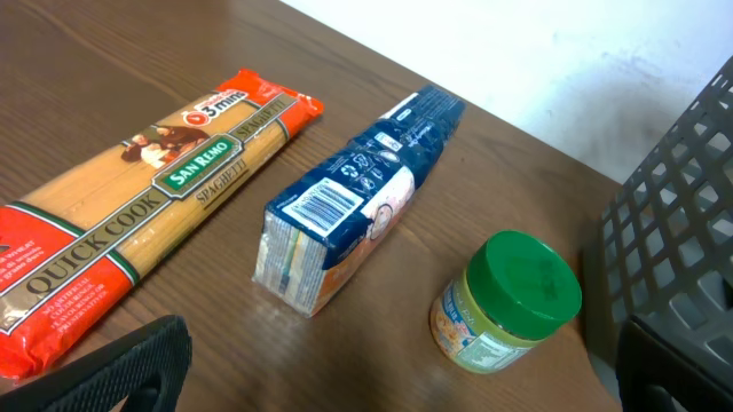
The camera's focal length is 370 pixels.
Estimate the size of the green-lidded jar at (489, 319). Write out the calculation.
Actual span ≈ 9.9 cm
Edge pixels: (451, 358), (556, 253)
Span in the image = sqrt((556 - 451)^2 + (358 - 253)^2) = 148 px
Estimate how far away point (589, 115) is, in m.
0.525
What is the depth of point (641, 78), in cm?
47.4
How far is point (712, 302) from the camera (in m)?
0.204
